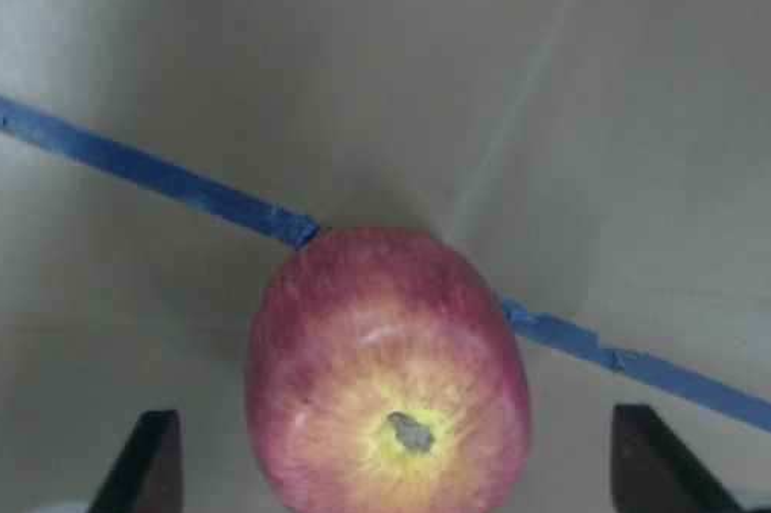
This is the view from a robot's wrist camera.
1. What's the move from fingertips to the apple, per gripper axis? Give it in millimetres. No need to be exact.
Left: 2 millimetres / up: 12 millimetres / back: 10 millimetres.
